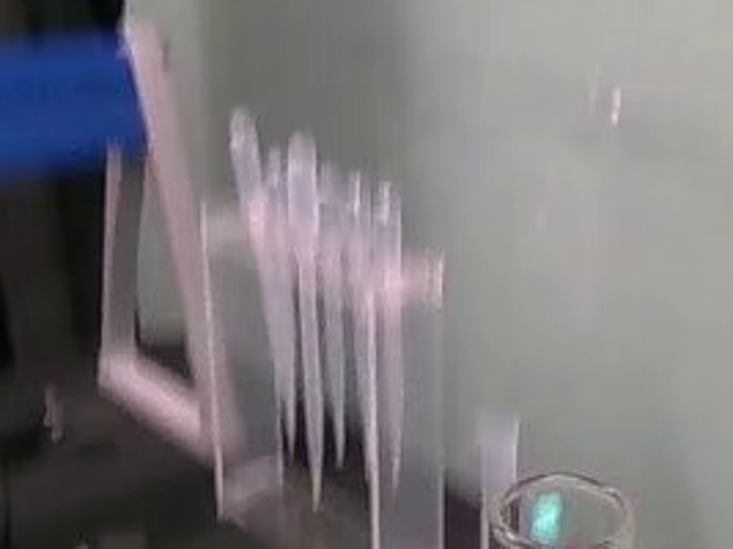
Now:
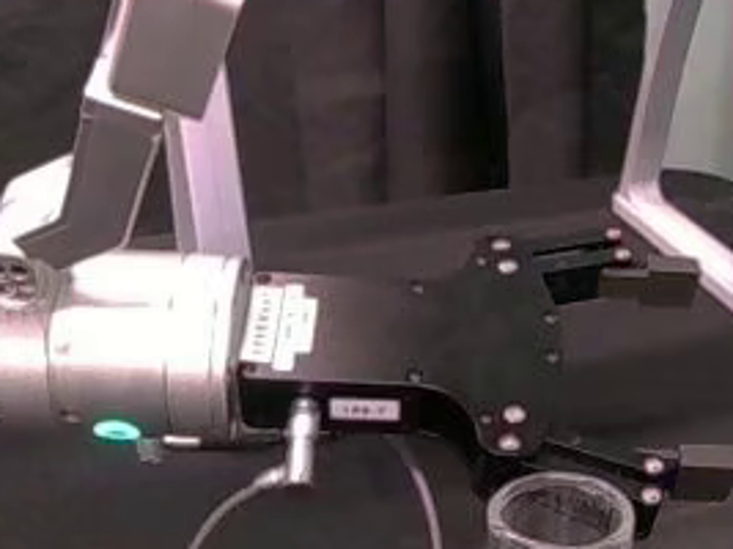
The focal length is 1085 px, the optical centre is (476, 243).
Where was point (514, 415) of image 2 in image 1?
out of view
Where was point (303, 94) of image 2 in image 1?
out of view
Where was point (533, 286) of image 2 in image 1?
out of view
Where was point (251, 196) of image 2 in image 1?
out of view
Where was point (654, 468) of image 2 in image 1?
out of view
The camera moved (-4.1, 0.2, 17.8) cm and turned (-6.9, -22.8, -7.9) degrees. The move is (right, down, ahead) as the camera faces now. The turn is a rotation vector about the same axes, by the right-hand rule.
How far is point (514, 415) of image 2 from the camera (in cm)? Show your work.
Same point in image 1: out of view, so can't triangulate
Depth by eye ≈ 31.5 cm
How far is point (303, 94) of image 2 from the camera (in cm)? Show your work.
Same point in image 1: out of view, so can't triangulate
Depth by eye ≈ 107.1 cm
